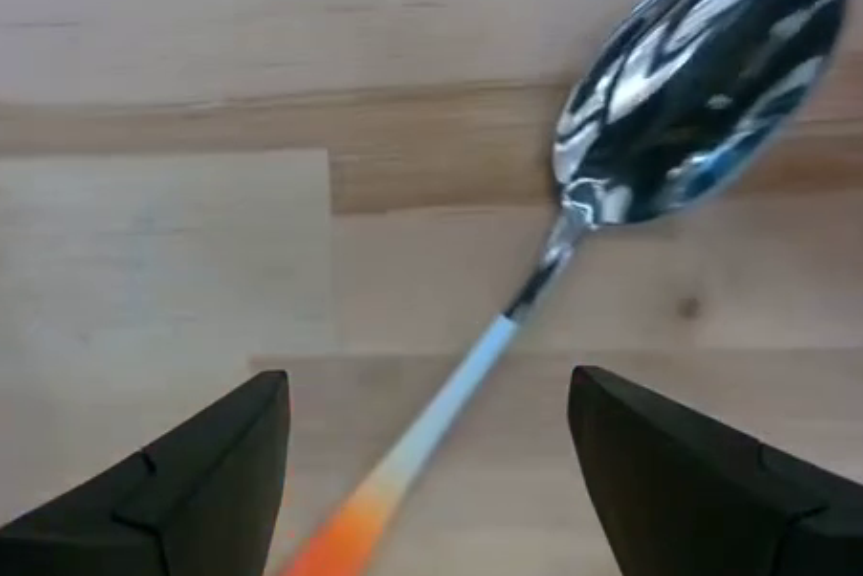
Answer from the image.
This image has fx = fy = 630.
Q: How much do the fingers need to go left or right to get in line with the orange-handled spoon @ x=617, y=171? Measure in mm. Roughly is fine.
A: 32mm right.
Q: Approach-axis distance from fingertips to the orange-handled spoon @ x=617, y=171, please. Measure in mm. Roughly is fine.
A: 20mm.
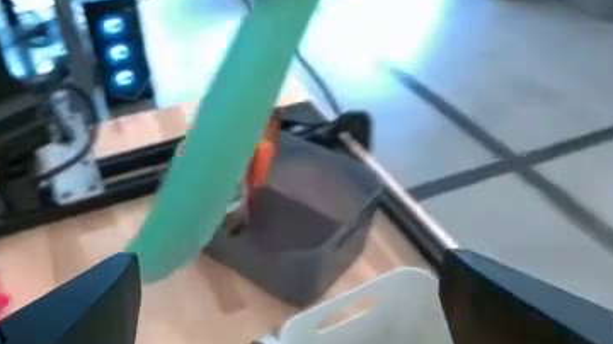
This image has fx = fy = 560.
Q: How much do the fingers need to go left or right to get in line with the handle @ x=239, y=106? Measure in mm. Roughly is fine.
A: 13mm left.
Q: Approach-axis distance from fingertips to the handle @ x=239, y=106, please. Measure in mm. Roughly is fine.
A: 18mm.
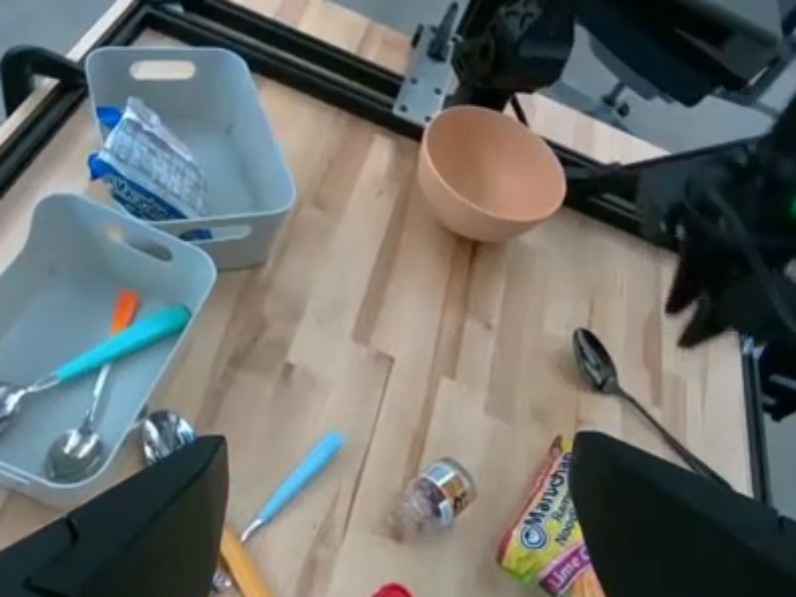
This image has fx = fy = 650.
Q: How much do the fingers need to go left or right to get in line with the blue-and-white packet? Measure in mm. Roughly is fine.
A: 161mm left.
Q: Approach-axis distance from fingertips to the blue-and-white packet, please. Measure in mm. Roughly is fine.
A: 417mm.
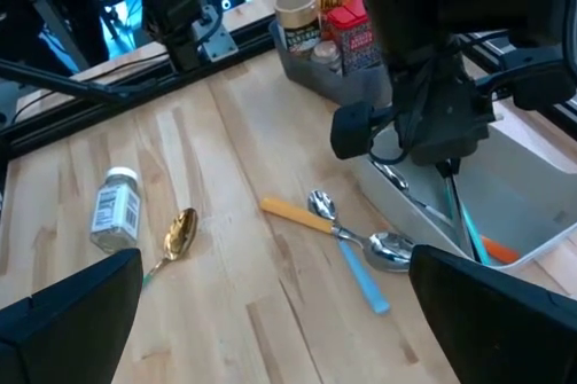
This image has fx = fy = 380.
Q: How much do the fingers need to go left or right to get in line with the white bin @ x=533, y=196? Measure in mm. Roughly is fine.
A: 266mm right.
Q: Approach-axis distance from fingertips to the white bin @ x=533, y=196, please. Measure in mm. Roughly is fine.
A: 247mm.
